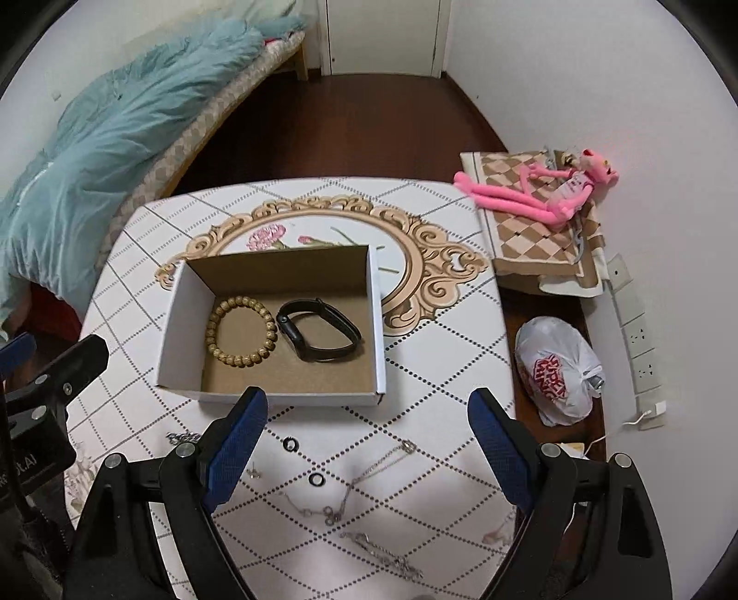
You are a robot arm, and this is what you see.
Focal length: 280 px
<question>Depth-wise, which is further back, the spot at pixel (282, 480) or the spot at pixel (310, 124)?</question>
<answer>spot at pixel (310, 124)</answer>
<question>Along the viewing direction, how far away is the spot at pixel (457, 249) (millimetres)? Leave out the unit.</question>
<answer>315</answer>
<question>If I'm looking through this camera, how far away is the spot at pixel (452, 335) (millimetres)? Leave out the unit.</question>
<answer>271</answer>
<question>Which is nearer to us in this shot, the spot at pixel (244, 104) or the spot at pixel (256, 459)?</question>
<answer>spot at pixel (256, 459)</answer>
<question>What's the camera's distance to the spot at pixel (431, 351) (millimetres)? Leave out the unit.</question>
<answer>264</answer>
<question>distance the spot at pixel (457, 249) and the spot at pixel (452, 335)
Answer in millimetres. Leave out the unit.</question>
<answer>108</answer>
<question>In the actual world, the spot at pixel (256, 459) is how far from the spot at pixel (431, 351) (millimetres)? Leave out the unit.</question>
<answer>191</answer>
